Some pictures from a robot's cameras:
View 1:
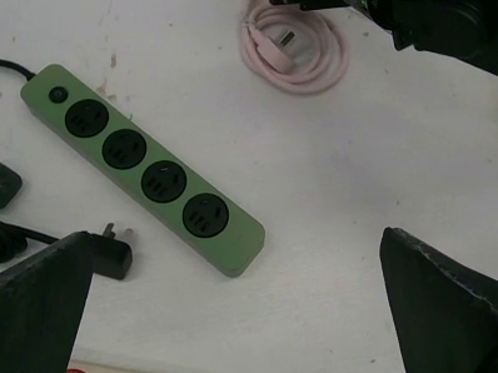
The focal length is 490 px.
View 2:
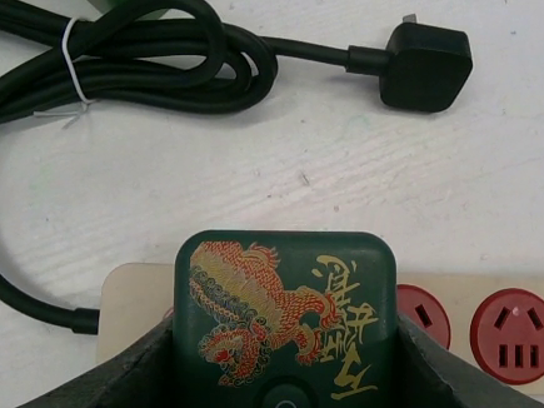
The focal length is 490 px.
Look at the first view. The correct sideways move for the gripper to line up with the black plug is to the left.
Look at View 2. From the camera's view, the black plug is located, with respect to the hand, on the right.
